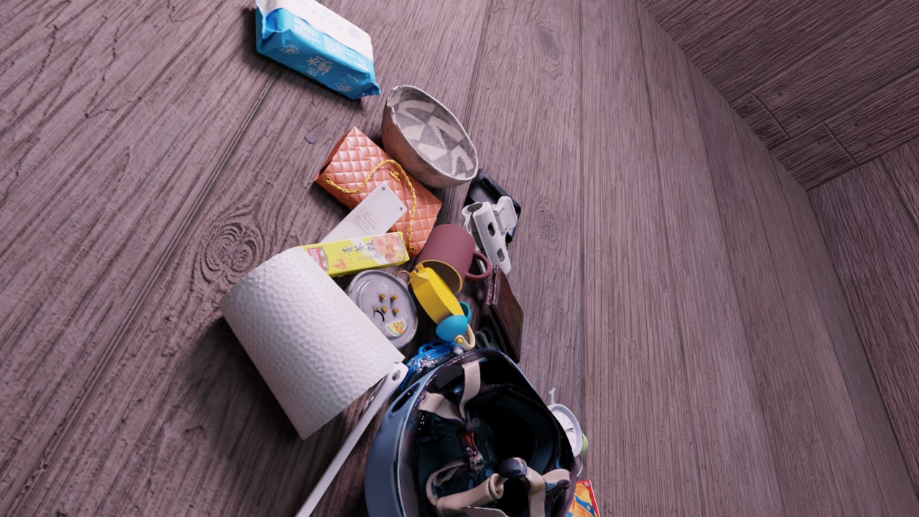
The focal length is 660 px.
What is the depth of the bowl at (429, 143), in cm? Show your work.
Endpoints: (385, 101), (473, 178)
Real span ≈ 18.1 cm
Span in the image = √((473 − 385)² + (178 − 101)²) = 117 px
Distance from the camera = focal length × real span / span in the image = 660 × 18.1 / 117 = 102.1 cm
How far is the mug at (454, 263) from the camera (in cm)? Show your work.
Endpoints: (430, 232), (488, 278)
Real span ≈ 10.5 cm
Span in the image = √((488 − 430)² + (278 − 232)²) = 74 px
Distance from the camera = focal length × real span / span in the image = 660 × 10.5 / 74 = 93.6 cm
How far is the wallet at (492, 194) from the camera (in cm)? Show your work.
Endpoints: (468, 188), (515, 229)
Real span ≈ 10.8 cm
Span in the image = √((515 − 468)² + (229 − 188)²) = 62 px
Distance from the camera = focal length × real span / span in the image = 660 × 10.8 / 62 = 115.0 cm
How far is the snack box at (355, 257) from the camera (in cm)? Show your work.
Endpoints: (311, 257), (405, 244)
Real span ≈ 11.8 cm
Span in the image = √((405 − 311)² + (257 − 244)²) = 95 px
Distance from the camera = focal length × real span / span in the image = 660 × 11.8 / 95 = 82.0 cm
